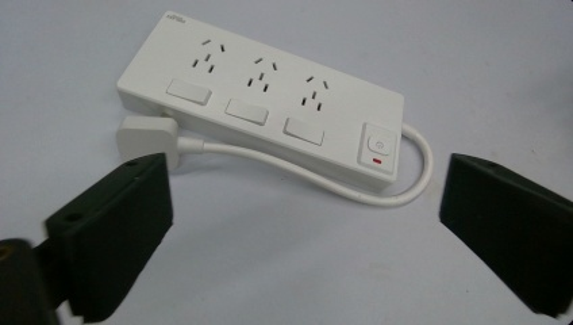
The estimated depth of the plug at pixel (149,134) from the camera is 18 centimeters.
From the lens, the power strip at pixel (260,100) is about 22 centimeters away.
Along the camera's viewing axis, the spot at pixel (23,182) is 19 centimeters out.
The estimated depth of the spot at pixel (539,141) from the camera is 30 centimeters.
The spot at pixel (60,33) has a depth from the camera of 24 centimeters.
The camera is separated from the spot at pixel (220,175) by 22 centimeters.
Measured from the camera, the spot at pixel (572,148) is 30 centimeters away.
